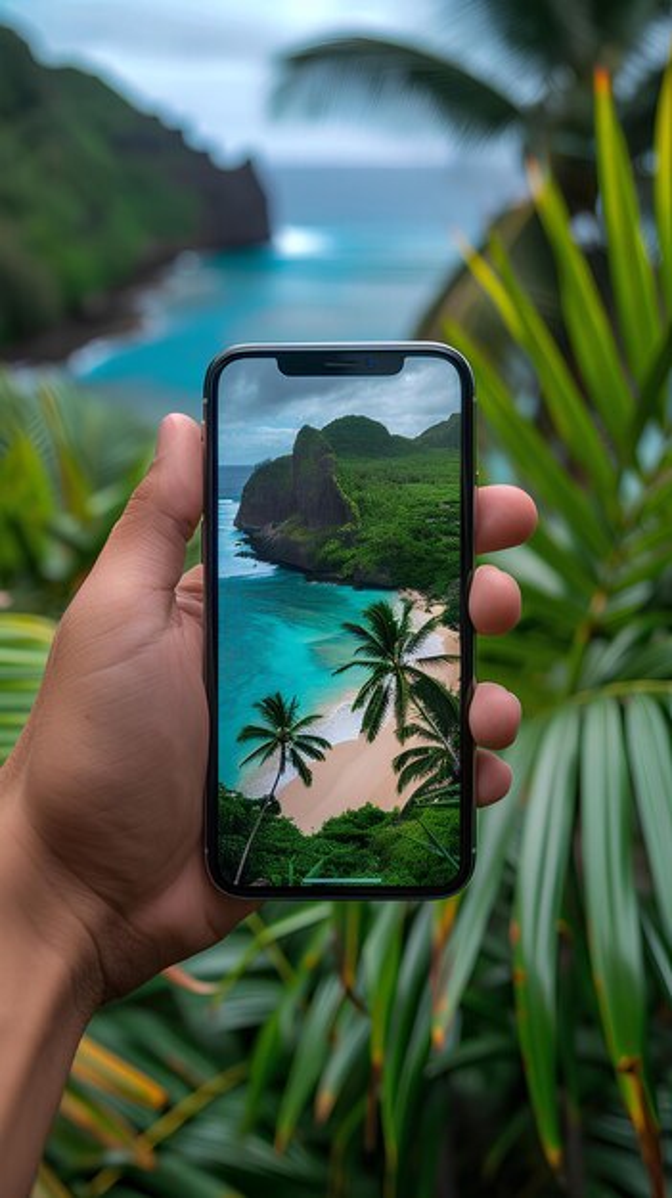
| gripper opening for the phone frame at 213,605 | 7 cm |
| the phone frame at 213,605 longest dimension | 14 cm |
